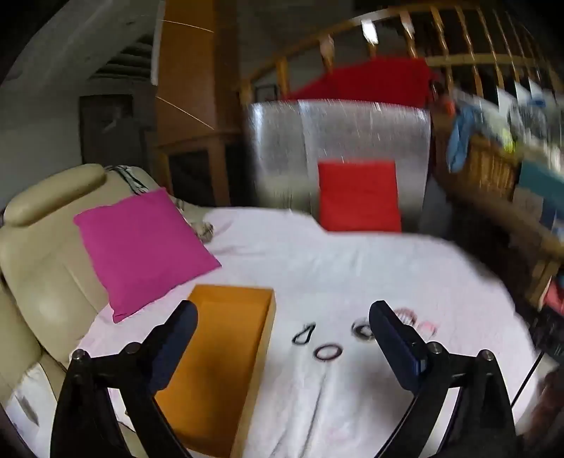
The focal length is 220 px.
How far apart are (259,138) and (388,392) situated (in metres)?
1.189

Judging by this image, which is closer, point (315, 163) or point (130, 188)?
point (130, 188)

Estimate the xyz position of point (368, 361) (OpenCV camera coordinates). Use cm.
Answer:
(17.0, 23.3, 35.3)

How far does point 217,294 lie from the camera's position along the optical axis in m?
0.497

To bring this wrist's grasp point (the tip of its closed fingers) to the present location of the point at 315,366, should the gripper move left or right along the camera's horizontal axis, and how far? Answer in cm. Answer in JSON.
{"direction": "right", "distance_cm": 6.5}

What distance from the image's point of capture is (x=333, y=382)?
32.5cm

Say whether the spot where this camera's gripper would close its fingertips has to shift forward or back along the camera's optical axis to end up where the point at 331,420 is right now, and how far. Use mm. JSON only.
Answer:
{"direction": "forward", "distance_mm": 128}

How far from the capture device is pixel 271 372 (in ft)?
1.177

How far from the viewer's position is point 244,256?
2.503 ft

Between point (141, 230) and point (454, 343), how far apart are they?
0.894 m

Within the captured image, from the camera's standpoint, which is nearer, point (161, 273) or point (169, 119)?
point (161, 273)

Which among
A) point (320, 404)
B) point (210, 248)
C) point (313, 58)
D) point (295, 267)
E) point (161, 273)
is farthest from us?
point (313, 58)

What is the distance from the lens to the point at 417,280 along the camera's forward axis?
54.3cm

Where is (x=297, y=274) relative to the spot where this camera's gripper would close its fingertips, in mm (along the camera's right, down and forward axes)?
(47, 61, 505)

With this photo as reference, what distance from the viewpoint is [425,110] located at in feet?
2.493

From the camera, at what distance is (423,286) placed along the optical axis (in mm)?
515

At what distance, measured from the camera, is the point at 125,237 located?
0.521 m

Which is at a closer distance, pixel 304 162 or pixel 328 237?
pixel 328 237

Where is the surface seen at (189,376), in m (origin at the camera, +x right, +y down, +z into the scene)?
(-0.185, 0.268, 0.344)

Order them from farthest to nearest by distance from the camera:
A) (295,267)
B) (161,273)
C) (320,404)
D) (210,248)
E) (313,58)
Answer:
(313,58) → (210,248) → (295,267) → (161,273) → (320,404)

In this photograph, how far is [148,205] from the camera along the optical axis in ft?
2.055

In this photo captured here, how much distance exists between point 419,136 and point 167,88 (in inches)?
52.61

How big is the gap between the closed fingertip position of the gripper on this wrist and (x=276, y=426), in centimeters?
29.7

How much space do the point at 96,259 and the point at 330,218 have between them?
926mm

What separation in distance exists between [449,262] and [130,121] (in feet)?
14.193

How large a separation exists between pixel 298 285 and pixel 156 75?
126.1cm

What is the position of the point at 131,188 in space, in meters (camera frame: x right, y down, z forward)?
(-0.714, -0.254, 0.828)
